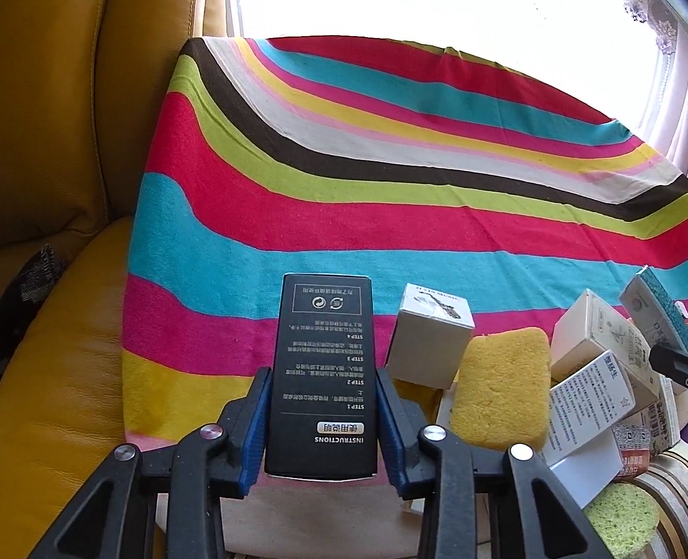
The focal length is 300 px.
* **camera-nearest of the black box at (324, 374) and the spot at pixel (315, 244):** the black box at (324, 374)
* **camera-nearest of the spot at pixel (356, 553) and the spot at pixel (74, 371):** the spot at pixel (356, 553)
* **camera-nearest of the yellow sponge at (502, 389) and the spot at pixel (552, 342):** the yellow sponge at (502, 389)
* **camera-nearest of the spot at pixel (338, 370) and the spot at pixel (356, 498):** the spot at pixel (338, 370)
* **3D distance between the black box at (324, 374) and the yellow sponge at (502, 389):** 0.083 m
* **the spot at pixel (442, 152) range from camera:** 0.383 m
